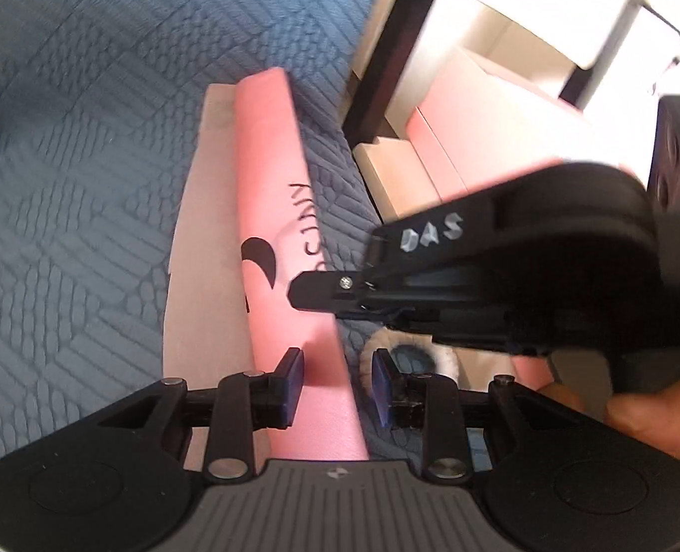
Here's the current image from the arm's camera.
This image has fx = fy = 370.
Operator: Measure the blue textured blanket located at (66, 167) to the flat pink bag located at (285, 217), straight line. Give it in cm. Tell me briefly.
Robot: Roughly 17.9 centimetres.
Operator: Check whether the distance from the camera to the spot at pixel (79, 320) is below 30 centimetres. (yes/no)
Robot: Yes.
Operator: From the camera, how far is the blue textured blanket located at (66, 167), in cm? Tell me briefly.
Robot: I'd say 20.6 centimetres.
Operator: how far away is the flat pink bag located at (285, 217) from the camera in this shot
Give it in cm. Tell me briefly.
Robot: It's 19.8 centimetres away.
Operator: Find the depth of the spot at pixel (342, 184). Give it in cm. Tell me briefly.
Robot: The spot at pixel (342, 184) sits about 29.6 centimetres away.
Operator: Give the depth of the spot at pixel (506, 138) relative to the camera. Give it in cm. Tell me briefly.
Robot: Roughly 26.8 centimetres.
